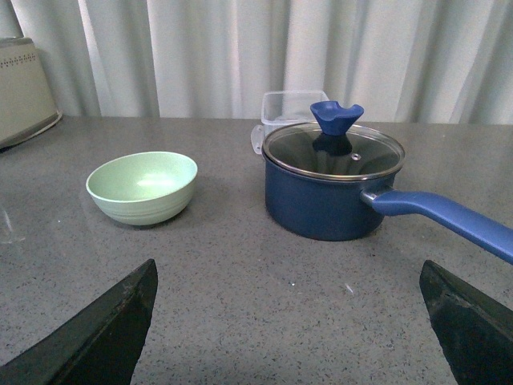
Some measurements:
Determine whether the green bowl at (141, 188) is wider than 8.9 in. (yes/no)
no

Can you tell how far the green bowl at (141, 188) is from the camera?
Estimated at 17.7 in.

